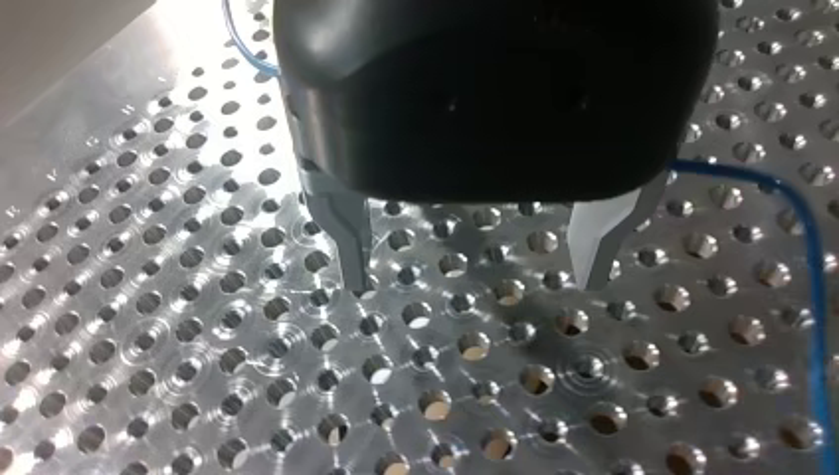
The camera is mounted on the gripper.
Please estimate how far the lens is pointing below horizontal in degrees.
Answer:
55
